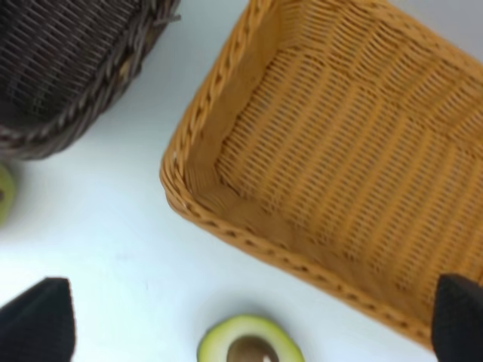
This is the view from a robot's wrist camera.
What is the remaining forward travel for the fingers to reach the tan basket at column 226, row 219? 154 mm
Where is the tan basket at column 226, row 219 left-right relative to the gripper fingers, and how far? 13 mm left
